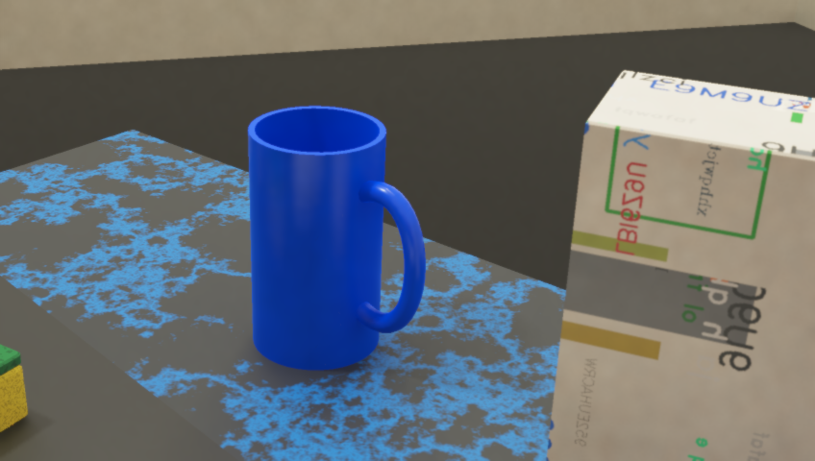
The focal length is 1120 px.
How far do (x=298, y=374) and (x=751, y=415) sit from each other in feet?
0.820

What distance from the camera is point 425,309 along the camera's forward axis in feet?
2.004

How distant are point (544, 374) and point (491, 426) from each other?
0.055m

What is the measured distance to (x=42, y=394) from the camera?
1.708 feet

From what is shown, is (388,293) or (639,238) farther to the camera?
(388,293)

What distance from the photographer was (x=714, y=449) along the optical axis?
37.1 cm

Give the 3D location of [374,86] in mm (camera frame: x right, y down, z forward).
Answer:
(-103, -445, 3452)

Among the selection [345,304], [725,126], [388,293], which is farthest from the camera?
[388,293]

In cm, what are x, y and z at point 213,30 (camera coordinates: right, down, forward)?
(-63.0, -65.2, 362.8)

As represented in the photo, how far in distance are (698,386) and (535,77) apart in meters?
3.303

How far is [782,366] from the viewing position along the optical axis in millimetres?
350

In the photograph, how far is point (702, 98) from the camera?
0.366 meters

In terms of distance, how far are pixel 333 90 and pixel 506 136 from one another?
60.8 cm

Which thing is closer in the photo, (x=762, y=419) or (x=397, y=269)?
(x=762, y=419)

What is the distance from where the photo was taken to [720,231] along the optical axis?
34.0 cm

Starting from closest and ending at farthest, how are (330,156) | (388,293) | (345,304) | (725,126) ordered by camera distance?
(725,126) < (330,156) < (345,304) < (388,293)

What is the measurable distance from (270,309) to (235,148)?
2445 mm

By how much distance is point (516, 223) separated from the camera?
2596 mm

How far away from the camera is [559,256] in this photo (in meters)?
2.449

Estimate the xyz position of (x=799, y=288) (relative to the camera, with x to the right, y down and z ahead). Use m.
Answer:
(0.119, 0.018, 0.338)

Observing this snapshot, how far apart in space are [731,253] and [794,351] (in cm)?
3.8

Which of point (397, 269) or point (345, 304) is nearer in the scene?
point (345, 304)

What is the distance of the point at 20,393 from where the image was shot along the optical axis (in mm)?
495
